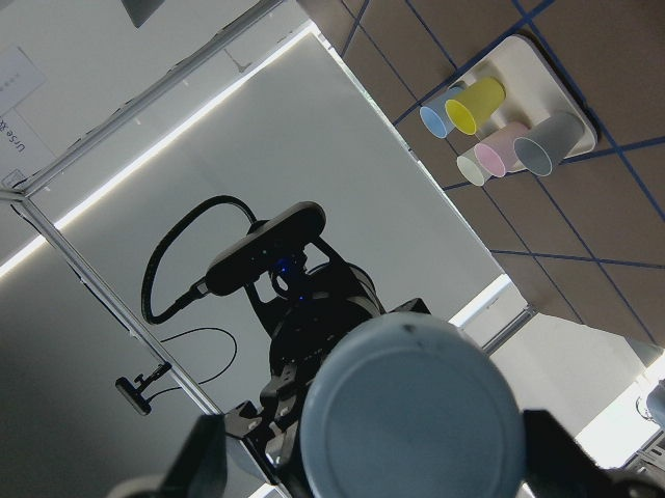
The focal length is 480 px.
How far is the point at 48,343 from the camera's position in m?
2.363

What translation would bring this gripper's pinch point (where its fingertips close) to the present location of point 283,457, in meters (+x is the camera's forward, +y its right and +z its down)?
(0.040, -0.033, 0.029)

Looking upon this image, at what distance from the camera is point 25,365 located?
2352 millimetres

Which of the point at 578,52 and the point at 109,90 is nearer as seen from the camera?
the point at 578,52

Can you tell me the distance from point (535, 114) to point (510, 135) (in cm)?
5.5

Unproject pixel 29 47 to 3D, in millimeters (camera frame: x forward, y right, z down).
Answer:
(2302, -1464, -971)

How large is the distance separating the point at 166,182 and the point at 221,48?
1.290m

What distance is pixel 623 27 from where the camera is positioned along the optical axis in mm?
576

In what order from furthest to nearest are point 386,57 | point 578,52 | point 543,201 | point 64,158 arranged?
1. point 64,158
2. point 386,57
3. point 543,201
4. point 578,52

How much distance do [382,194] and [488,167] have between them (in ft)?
5.904

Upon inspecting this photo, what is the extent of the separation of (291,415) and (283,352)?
0.185 ft

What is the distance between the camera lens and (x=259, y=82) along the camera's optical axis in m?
2.512

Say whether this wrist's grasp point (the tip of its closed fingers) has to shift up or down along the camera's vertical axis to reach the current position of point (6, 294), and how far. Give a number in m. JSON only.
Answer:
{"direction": "down", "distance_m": 0.159}

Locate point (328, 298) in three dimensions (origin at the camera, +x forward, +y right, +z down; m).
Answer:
(0.287, -0.003, 0.029)

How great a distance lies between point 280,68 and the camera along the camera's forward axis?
252.5 centimetres

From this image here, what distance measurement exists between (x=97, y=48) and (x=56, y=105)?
34.3 cm

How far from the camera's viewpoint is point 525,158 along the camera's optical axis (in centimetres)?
80.0

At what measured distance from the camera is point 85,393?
2415mm

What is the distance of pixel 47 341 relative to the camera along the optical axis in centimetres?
236.1

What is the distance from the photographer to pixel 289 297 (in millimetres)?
295

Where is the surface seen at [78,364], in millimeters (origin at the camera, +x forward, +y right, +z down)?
(2397, -1273, 576)

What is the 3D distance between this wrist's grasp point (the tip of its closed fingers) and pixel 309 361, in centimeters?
10.2

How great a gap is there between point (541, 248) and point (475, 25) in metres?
0.578

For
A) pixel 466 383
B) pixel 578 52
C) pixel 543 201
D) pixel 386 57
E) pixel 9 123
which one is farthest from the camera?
pixel 9 123

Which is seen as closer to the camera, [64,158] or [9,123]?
[64,158]

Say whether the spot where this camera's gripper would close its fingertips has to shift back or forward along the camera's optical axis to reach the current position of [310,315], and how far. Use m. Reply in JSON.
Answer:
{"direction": "forward", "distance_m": 0.125}

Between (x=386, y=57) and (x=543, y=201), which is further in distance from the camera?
(x=386, y=57)
